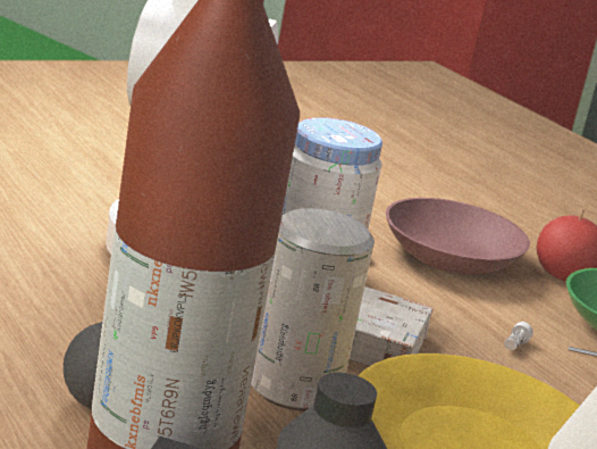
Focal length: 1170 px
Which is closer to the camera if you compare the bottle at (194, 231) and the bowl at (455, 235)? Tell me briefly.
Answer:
Looks like the bottle.
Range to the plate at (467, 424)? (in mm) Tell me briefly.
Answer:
Approximately 798 mm.
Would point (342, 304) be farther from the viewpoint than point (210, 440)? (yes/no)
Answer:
Yes
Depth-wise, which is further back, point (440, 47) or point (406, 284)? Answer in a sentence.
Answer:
Point (440, 47) is farther.
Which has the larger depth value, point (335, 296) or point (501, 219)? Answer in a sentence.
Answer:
Point (501, 219) is farther.
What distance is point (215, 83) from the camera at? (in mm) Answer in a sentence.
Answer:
I'd estimate 566 mm.
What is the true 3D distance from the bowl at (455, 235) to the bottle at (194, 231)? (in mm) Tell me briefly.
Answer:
Just about 549 mm.
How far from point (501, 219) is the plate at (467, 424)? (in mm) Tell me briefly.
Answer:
Somewhere around 333 mm.
